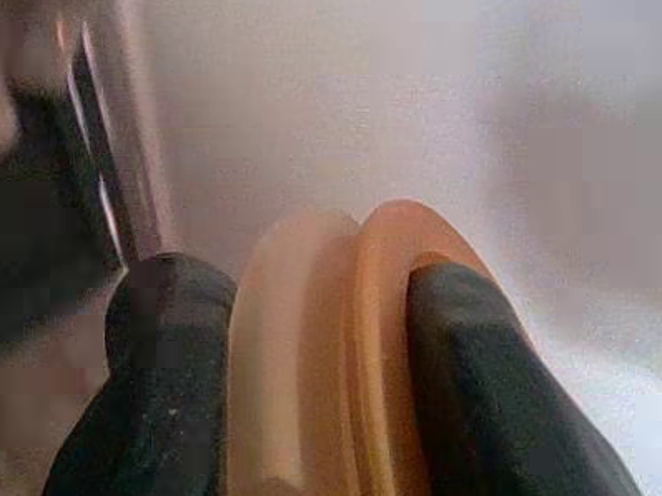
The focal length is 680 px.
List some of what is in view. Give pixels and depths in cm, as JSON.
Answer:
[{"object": "round orange disc", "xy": [330, 413], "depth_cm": 7.1}]

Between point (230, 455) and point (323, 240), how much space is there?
0.118 feet

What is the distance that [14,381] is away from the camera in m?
0.82

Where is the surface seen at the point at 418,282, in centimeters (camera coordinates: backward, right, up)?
(-8.4, 1.1, -0.4)

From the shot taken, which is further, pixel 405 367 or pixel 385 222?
pixel 385 222

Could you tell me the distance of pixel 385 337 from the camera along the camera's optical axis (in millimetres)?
77

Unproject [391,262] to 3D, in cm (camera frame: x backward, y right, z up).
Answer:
(-8.8, 0.8, -0.2)

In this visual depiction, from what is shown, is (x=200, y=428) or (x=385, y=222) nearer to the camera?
(x=200, y=428)

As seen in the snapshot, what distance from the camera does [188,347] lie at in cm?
6.7

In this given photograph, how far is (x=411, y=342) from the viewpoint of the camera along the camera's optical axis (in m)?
0.08

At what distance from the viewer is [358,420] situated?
69mm

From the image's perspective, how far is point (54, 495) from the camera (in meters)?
0.06

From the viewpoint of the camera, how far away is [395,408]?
7.0cm

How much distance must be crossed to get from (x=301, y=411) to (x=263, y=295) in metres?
0.02

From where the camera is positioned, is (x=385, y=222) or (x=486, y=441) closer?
(x=486, y=441)

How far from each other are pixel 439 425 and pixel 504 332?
13 mm

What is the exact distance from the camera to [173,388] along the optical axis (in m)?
0.06
